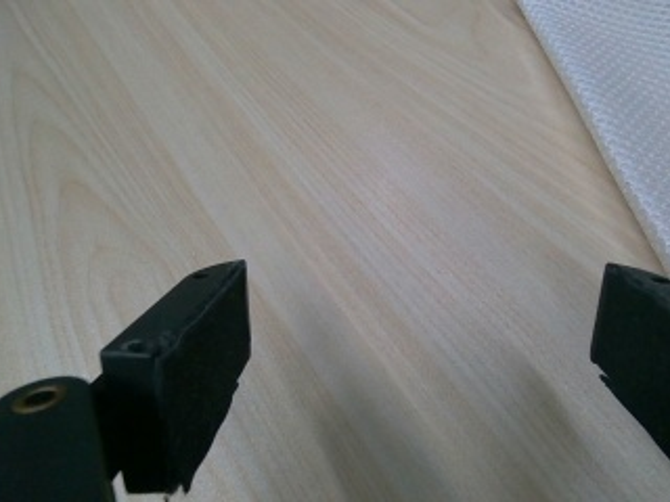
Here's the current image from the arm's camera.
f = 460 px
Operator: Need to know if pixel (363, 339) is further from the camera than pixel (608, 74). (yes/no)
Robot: No
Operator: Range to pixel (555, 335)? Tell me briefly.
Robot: About 119 millimeters from the camera.
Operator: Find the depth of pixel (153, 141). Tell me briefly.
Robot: It's about 183 millimeters away.
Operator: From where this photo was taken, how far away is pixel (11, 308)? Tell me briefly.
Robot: Roughly 152 millimeters.
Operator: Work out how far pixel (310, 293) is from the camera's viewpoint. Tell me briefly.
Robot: Roughly 138 millimeters from the viewpoint.
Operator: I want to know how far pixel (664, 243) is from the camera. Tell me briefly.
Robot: 123 millimeters or so.
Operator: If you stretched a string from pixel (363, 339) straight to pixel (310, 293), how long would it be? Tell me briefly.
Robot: About 22 millimeters.
